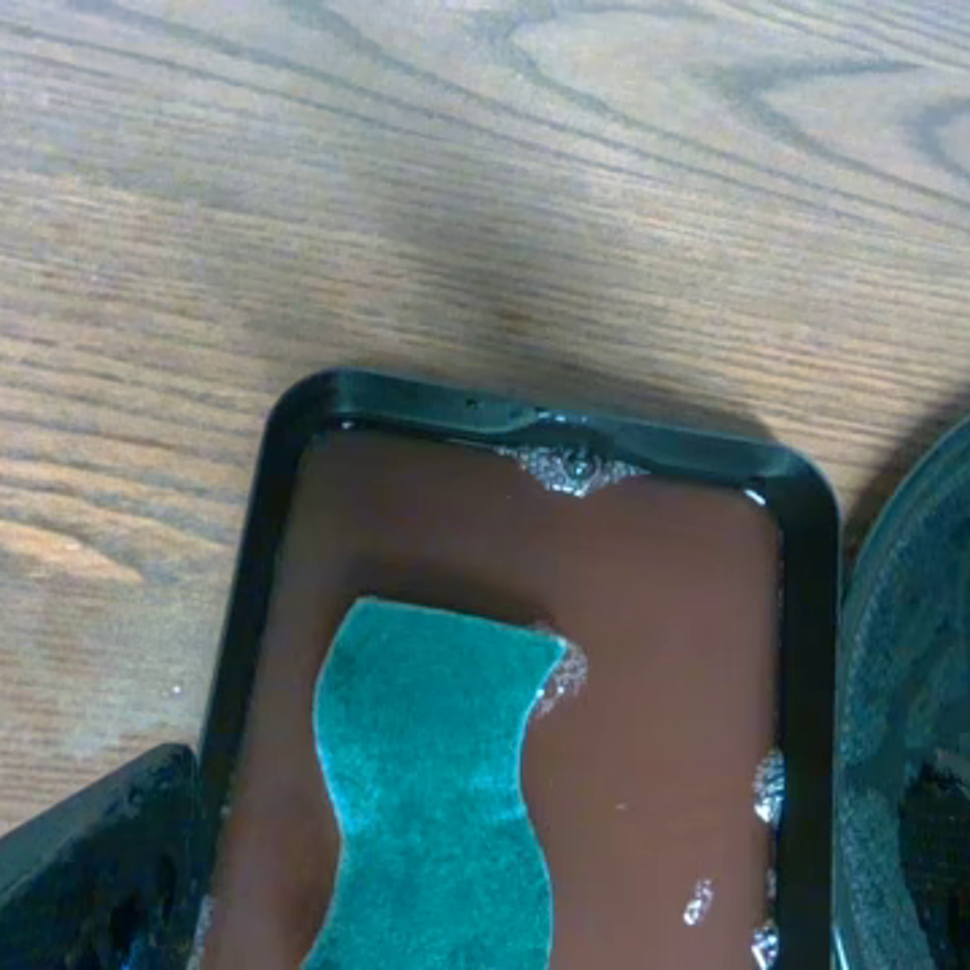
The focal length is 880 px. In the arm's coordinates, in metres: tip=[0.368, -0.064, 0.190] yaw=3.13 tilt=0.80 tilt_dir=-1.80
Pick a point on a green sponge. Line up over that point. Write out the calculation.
Green sponge: at (432, 674)
Spot straight below the gripper: (421, 784)
Gap right in the image ≈ 0.002 m
Gap up in the image ≈ 0.031 m
Image right, in the arm's axes = (cos(yaw), sin(yaw)) = (cos(3.13), sin(3.13)) = (-1.000, 0.012)
Image up, in the arm's axes = (-sin(yaw), cos(yaw)) = (-0.012, -1.000)
Move = gap right × image right + gap up × image up = 0.002 × (-1.000, 0.012) + 0.031 × (-0.012, -1.000) = (-0.002, -0.031) m
Goal = tip + move = (0.368, -0.064) + (-0.002, -0.031) = (0.366, -0.095) m
Distance to move = √((-0.002)² + (-0.031)²) = 0.031 m
Lined up already (within 0.02 m)? 0.031 ≥ 0.02, so no
